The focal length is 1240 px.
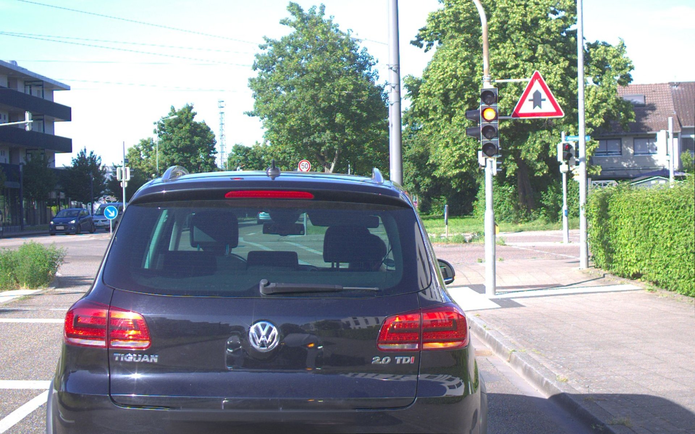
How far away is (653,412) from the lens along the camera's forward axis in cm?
857

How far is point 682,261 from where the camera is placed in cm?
1783

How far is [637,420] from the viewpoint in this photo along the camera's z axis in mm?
8242

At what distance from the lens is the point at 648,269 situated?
1996cm

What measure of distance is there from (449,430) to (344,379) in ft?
1.47

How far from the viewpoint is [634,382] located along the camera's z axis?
389 inches

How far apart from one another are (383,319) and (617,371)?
6203 mm

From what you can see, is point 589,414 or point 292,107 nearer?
point 589,414

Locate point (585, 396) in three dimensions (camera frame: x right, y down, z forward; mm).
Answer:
(1832, 1390, 9438)

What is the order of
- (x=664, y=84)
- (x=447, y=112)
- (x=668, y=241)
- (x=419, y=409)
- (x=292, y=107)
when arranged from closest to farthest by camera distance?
(x=419, y=409) → (x=668, y=241) → (x=447, y=112) → (x=292, y=107) → (x=664, y=84)

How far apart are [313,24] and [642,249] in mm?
49677

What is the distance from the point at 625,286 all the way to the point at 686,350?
8.39 metres

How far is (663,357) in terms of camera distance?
36.8ft

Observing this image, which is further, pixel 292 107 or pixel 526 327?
pixel 292 107

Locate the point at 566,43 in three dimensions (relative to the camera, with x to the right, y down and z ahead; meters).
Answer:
(9.01, -6.82, 50.43)

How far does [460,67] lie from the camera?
4861 cm

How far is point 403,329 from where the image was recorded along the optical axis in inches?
186

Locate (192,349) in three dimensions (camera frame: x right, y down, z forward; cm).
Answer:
(-58, 51, 468)

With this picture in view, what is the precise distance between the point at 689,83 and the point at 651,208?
59.8m

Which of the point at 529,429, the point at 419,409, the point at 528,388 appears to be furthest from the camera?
the point at 528,388

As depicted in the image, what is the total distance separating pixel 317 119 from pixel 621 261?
155 ft

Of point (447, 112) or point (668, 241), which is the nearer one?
point (668, 241)

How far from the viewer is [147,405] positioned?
4727mm
